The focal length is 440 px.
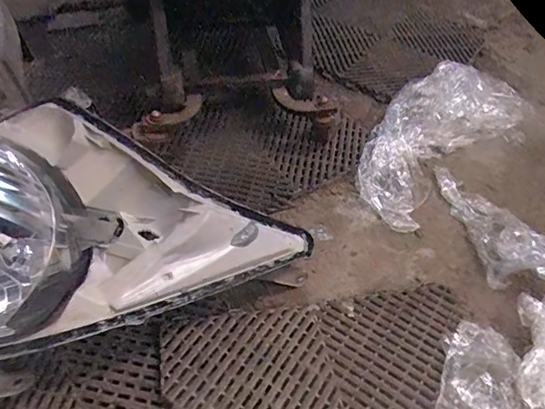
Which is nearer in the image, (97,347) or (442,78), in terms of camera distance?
(97,347)

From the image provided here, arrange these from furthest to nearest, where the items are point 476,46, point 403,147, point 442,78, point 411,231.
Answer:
1. point 476,46
2. point 442,78
3. point 403,147
4. point 411,231

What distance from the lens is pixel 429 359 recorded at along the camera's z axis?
549 mm

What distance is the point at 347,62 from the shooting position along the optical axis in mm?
878

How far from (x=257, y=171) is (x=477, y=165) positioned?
0.388 metres

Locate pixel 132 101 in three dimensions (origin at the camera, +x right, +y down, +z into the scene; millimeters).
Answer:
(-279, -206, 881)

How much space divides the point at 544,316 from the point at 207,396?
43.0cm

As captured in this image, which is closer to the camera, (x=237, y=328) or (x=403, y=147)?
(x=237, y=328)

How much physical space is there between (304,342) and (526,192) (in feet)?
1.545

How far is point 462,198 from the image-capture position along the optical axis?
0.719 meters

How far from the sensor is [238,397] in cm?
50.0

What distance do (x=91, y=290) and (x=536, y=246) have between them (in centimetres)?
57.4

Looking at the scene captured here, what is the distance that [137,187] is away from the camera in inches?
19.89

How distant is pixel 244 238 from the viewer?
20.47 inches

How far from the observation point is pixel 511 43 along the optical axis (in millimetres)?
1019

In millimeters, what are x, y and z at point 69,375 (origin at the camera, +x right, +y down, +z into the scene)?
(-239, 201, 522)

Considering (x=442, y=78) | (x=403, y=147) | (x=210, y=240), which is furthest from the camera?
(x=442, y=78)

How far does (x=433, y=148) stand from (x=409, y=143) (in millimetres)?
48

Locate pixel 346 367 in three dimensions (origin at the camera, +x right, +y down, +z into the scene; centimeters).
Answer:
(9.0, 19.7, 53.6)

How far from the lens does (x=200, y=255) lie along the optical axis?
49.4 centimetres

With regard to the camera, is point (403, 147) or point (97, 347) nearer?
point (97, 347)

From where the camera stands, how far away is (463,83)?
0.848 meters

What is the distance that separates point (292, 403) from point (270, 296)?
15.5 centimetres
